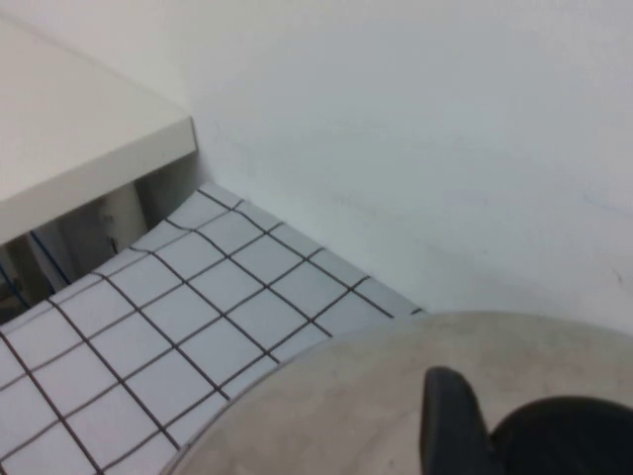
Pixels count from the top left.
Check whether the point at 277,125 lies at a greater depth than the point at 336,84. Yes
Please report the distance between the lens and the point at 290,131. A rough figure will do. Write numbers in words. Four hundred six millimetres
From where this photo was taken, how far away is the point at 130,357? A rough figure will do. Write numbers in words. Three hundred eighty-five millimetres
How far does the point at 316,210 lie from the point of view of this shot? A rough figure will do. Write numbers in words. Four hundred twenty-nine millimetres
